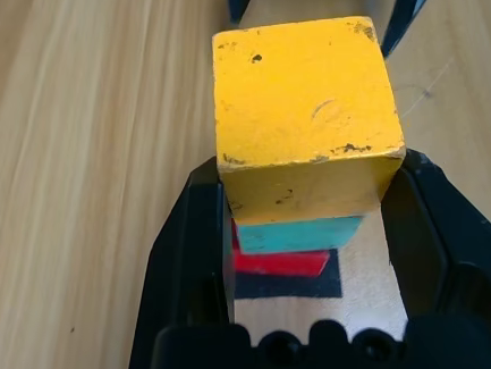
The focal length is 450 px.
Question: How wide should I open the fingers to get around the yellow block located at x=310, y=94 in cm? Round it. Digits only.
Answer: 4

